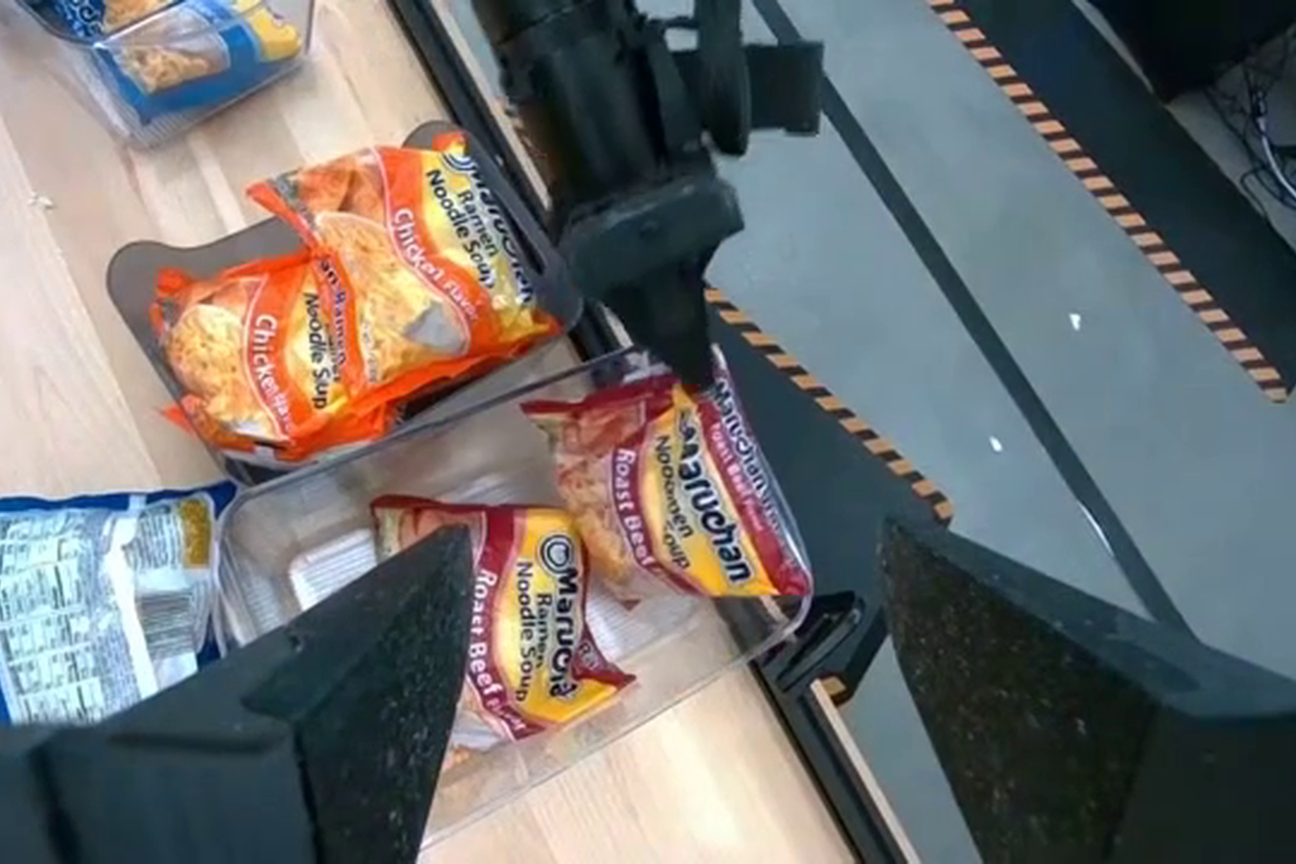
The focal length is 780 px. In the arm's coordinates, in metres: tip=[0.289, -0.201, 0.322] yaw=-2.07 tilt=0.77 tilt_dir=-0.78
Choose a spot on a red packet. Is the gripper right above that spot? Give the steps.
Red packet: at (690, 490)
Going straight down, the gripper lands at: (456, 688)
Offset right in the picture ≈ 0.083 m
Offset up in the picture ≈ 0.077 m
Picture right, in the arm's axes = (cos(yaw), sin(yaw)) = (cos(-2.07), sin(-2.07)) = (-0.479, -0.878)
Picture up, in the arm's axes = (-sin(yaw), cos(yaw)) = (0.878, -0.479)
Move = offset right * picture right + offset up * picture up = 0.083 * (-0.479, -0.878) + 0.077 * (0.878, -0.479) = (0.028, -0.110) m
Goal = tip + move = (0.289, -0.201) + (0.028, -0.110) = (0.317, -0.311) m
Length of the move = sqrt(0.028^2 + (-0.110)^2) = 0.114 m
Lined up (within 0.02 m)? 0.114 >= 0.02, so no
